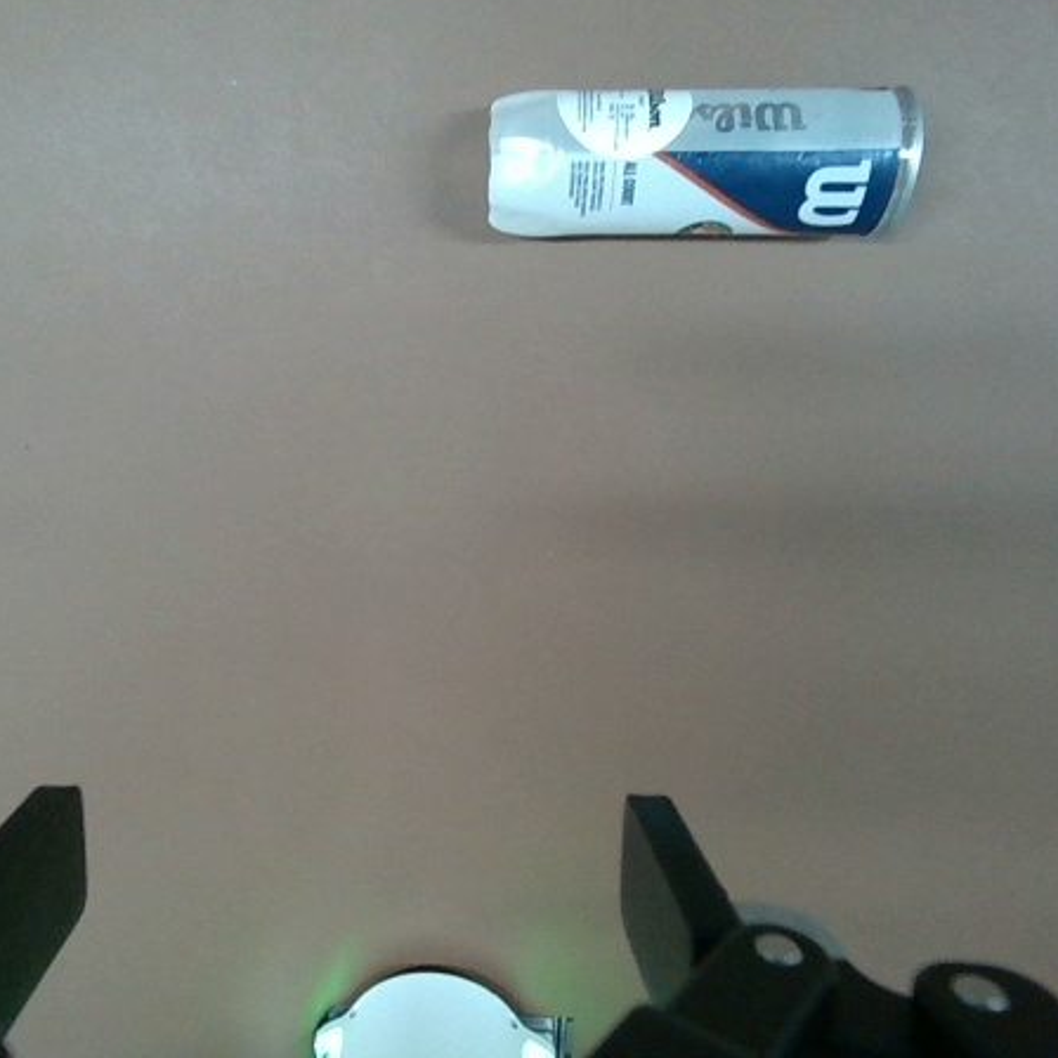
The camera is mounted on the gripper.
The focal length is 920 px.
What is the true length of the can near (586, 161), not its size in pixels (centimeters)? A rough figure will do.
End to end, the can near (586, 161) spans about 22 cm.
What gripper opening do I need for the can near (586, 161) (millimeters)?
The can near (586, 161) is approximately 72 mm in width.
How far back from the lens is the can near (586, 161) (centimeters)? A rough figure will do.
Along the camera's viewing axis, the can near (586, 161) is 47 cm out.
